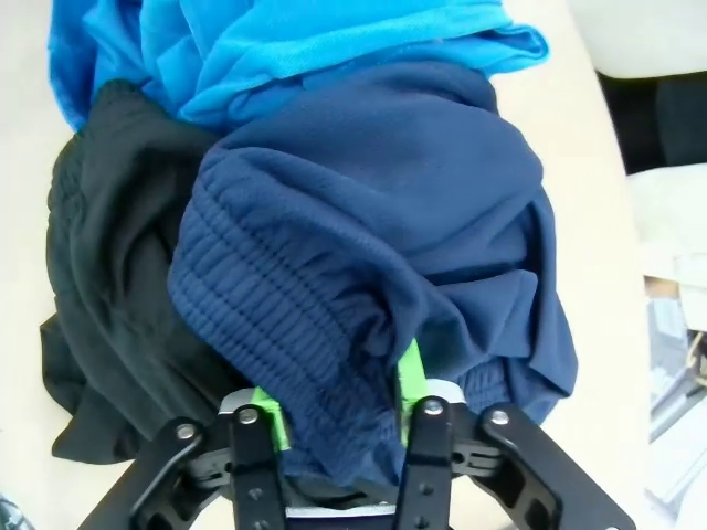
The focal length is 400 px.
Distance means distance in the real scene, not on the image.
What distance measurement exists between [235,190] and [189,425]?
6.7 centimetres

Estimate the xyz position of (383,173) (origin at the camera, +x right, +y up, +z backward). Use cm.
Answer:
(0.9, 3.1, -12.3)

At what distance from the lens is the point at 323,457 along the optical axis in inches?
5.14

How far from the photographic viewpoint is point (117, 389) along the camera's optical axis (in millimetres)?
159

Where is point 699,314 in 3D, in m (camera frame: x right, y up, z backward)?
(0.438, -0.050, -0.375)

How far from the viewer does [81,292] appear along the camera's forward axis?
13.1 centimetres

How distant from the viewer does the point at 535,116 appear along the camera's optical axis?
246mm

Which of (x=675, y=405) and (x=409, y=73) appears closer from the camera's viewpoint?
(x=409, y=73)

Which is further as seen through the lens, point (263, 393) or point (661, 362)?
point (661, 362)

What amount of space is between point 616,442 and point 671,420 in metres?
1.907

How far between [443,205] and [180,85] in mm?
119

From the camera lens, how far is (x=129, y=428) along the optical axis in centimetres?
20.5

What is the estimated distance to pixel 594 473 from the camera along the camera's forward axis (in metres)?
0.321

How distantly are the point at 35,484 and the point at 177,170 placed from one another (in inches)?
12.01

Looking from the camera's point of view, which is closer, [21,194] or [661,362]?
[21,194]

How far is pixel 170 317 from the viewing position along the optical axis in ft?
0.457

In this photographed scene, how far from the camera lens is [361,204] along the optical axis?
117 millimetres

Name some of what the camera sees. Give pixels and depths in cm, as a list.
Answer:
- navy shorts [376, 221]: 11.9 cm
